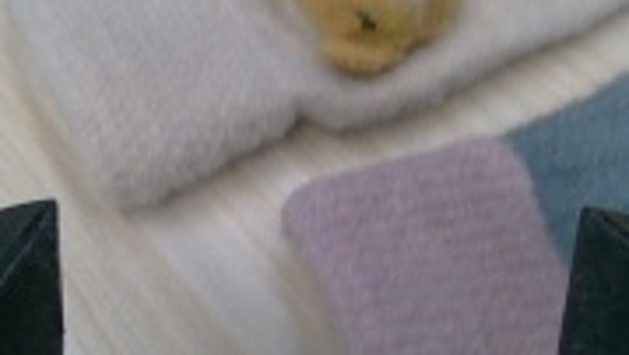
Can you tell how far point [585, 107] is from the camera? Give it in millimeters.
Estimated at 187 mm.
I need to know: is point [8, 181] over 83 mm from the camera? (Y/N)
Y
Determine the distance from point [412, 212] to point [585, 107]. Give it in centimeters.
Straight line: 5.5 cm.
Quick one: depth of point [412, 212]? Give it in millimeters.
Its depth is about 164 mm.
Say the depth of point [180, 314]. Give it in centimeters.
Somewhere near 17.0 cm.
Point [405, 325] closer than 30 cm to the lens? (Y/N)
Y
